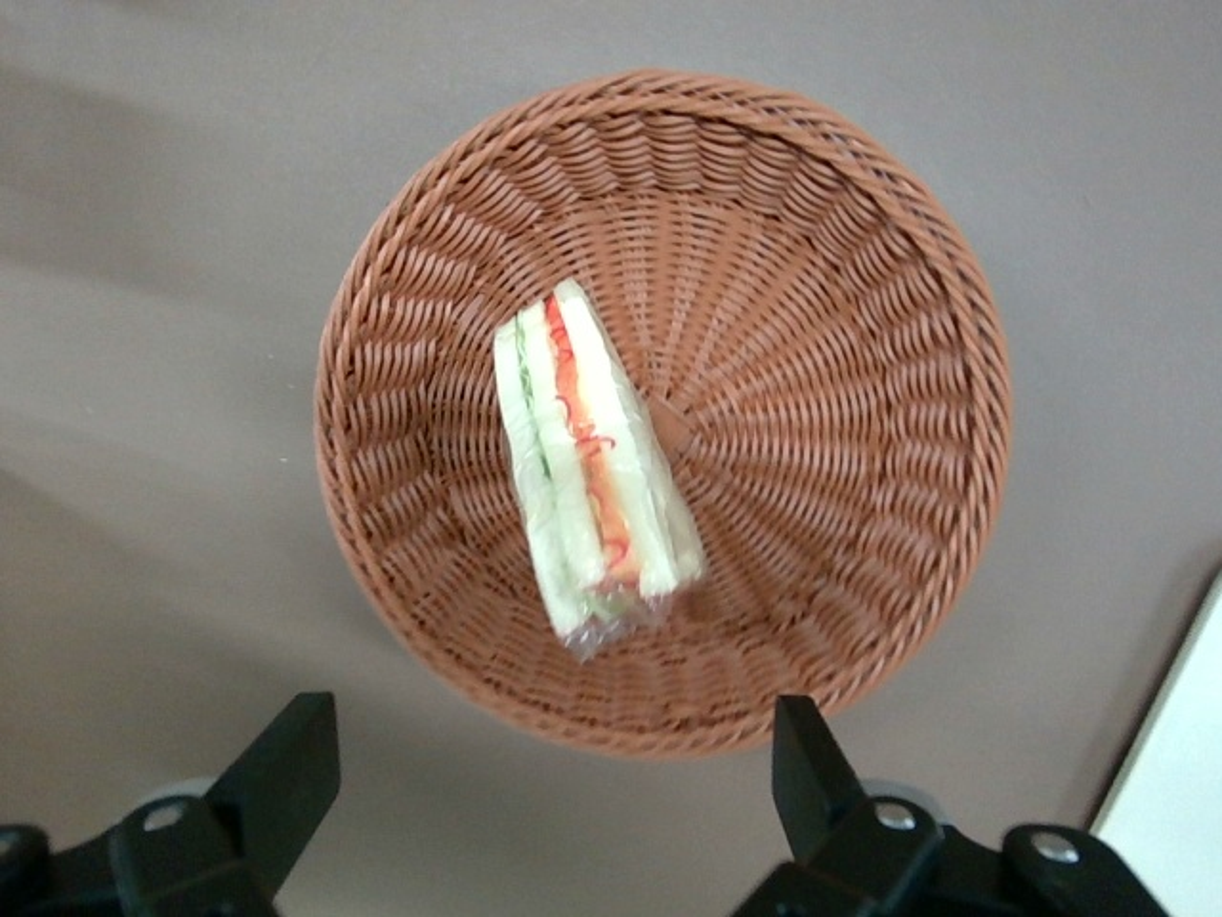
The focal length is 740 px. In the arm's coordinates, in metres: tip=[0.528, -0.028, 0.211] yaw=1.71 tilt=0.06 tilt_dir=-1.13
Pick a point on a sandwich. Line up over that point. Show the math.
Sandwich: at (594, 467)
Where the gripper would land: (594, 574)
Error right in the image ≈ -0.002 m
Error up in the image ≈ 0.033 m
Image right, in the arm's axes = (cos(yaw), sin(yaw)) = (cos(1.71), sin(1.71)) = (-0.139, 0.990)
Image up, in the arm's axes = (-sin(yaw), cos(yaw)) = (-0.990, -0.139)
Move = error right × image right + error up × image up = -0.002 × (-0.139, 0.990) + 0.033 × (-0.990, -0.139) = (-0.032, -0.007) m
New position = tip + move = (0.528, -0.028) + (-0.032, -0.007) = (0.496, -0.035) m
Distance to move = √((-0.032)² + (-0.007)²) = 0.033 m
Lined up before moving (within 0.02 m)? 0.033 ≥ 0.02, so no
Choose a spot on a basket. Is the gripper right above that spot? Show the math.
Basket: at (841, 342)
Where the gripper would land: (594, 574)
Error right in the image ≈ 0.105 m
Error up in the image ≈ 0.074 m
Image right, in the arm's axes = (cos(yaw), sin(yaw)) = (cos(1.71), sin(1.71)) = (-0.139, 0.990)
Image up, in the arm's axes = (-sin(yaw), cos(yaw)) = (-0.990, -0.139)
Move = error right × image right + error up × image up = 0.105 × (-0.139, 0.990) + 0.074 × (-0.990, -0.139) = (-0.088, 0.094) m
New position = tip + move = (0.528, -0.028) + (-0.088, 0.094) = (0.440, 0.066) m
Distance to move = √((-0.088)² + 0.094²) = 0.129 m
Lined up (within 0.02 m)? 0.129 ≥ 0.02, so no
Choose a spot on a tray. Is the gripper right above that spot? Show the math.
Tray: at (1186, 801)
Where the gripper would land: (594, 574)
Error right in the image ≈ 0.302 m
Error up in the image ≈ -0.168 m
Image right, in the arm's axes = (cos(yaw), sin(yaw)) = (cos(1.71), sin(1.71)) = (-0.139, 0.990)
Image up, in the arm's axes = (-sin(yaw), cos(yaw)) = (-0.990, -0.139)
Move = error right × image right + error up × image up = 0.302 × (-0.139, 0.990) + (-0.168) × (-0.990, -0.139) = (0.124, 0.322) m
New position = tip + move = (0.528, -0.028) + (0.124, 0.322) = (0.652, 0.294) m
Distance to move = √(0.124² + 0.322²) = 0.345 m
Lined up (within 0.02 m)? 0.345 ≥ 0.02, so no
